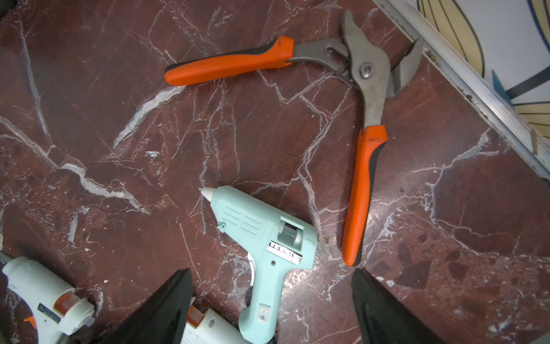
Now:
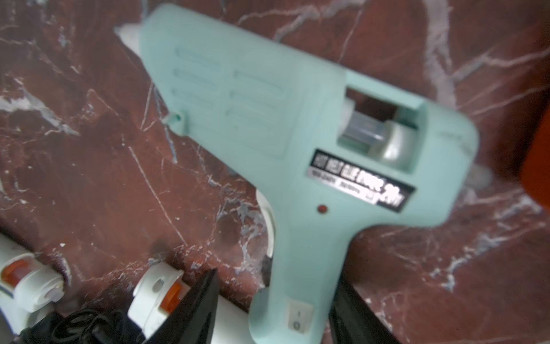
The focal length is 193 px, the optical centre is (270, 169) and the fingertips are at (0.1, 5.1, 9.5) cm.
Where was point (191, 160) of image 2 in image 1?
[213, 233]
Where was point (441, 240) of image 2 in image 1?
[323, 276]
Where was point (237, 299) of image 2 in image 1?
[226, 316]
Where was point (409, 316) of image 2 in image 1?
[315, 318]
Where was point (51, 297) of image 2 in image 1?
[86, 323]
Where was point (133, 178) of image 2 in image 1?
[176, 240]
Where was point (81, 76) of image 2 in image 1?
[162, 188]
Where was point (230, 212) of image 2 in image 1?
[229, 261]
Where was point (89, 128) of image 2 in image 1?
[158, 211]
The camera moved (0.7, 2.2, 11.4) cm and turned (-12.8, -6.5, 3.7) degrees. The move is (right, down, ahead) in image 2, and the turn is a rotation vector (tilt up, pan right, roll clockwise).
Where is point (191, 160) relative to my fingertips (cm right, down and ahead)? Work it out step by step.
In image 1: (213, 233)
Lens distortion: small
With the camera's turn undone = (213, 233) rotated by (12.8, 6.5, -3.7) degrees = (241, 189)
Parallax in x = 241 - 191 = 50 px
Pixels from centre = 241 - 270 = -29 px
Depth = (focal length * move right - pixels from centre * move ahead) / parallax = (193 * 0.7 - (-29) * 11.4) / 50 = (135.1 - (-330.6)) / 50 = 465.7 / 50 = 9.3 cm
Right of the camera = (x - centre x) * depth / focal length = (191 - 270) * 9.3 / 193 = -3.8 cm
Down from the camera = (y - centre y) * depth / focal length = (160 - 169) * 9.3 / 193 = -0.4 cm
From the fingertips = (right, down, depth) - fingertips = (-3.8, -0.4, 9.3) - (0.1, 5.1, 9.5) = (-3.9, -5.5, -0.2) cm
Between the fingers? no
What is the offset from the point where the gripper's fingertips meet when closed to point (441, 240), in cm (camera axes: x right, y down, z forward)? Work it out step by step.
In image 1: (323, 276)
Lens distortion: small
With the camera's turn undone = (323, 276) rotated by (12.8, 6.5, -3.7) degrees = (347, 224)
Parallax in x = 347 - 441 = -94 px
Pixels from centre = 347 - 270 = 77 px
Depth = (focal length * move right - pixels from centre * move ahead) / parallax = (193 * 0.7 - 77 * 11.4) / (-94) = (135.1 - 877.8) / (-94) = -742.7 / (-94) = 7.9 cm
Right of the camera ~ 7.0 cm
Down from the camera ~ 2.7 cm
From the fingertips = (right, down, depth) - fingertips = (7.0, 2.7, 7.9) - (0.1, 5.1, 9.5) = (6.9, -2.4, -1.6) cm
Between the fingers? no
